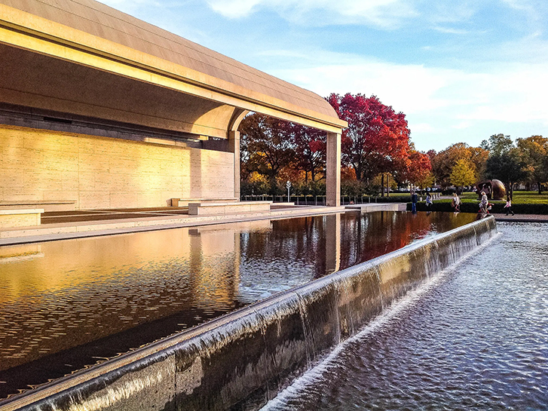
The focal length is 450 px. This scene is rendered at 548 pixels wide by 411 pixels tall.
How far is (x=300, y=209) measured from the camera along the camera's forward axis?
24.8m

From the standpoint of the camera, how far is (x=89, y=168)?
2285cm

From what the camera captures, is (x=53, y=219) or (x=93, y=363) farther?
(x=53, y=219)

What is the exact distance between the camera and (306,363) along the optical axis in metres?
5.06

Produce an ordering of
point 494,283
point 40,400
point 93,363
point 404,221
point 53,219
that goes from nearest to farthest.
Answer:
point 40,400
point 93,363
point 494,283
point 53,219
point 404,221

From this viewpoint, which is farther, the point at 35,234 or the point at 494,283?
the point at 35,234

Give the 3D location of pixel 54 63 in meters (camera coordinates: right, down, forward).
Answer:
(-9.06, -5.86, 18.57)

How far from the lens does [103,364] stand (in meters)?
3.09

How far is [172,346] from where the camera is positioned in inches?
139

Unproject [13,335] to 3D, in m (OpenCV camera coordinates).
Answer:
(-2.48, 1.23, 4.28)

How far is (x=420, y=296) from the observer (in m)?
8.10

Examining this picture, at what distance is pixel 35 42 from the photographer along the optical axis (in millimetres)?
11920

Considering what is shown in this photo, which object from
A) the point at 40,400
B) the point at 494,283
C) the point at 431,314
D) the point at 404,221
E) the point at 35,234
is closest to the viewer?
the point at 40,400

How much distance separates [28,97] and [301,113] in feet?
43.4

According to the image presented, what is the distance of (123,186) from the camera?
24.7 meters

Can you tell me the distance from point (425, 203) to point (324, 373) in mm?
30674

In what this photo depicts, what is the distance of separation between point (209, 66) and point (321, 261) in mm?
15356

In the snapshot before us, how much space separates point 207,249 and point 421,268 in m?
4.72

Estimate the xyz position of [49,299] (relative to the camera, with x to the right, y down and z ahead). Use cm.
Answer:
(-281, 117, 563)

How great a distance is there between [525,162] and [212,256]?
51.3m

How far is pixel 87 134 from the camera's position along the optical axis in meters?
23.0

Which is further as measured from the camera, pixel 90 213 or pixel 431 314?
pixel 90 213

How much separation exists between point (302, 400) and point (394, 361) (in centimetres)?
133
